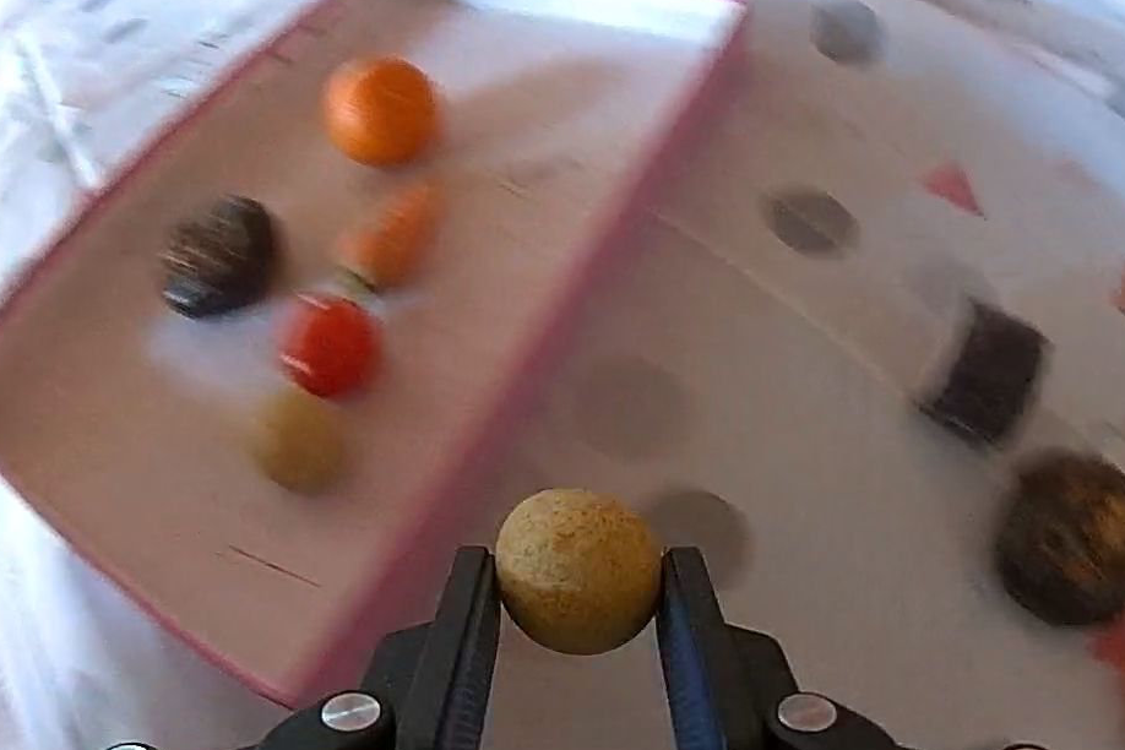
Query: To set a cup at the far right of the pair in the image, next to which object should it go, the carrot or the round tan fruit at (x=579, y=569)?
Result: the round tan fruit
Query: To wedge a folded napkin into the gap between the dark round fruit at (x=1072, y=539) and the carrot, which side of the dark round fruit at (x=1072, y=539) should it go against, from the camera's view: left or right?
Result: left
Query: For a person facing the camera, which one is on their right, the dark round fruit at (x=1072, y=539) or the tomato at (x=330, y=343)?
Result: the tomato
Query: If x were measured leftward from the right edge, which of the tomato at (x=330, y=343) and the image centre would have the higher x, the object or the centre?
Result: the object
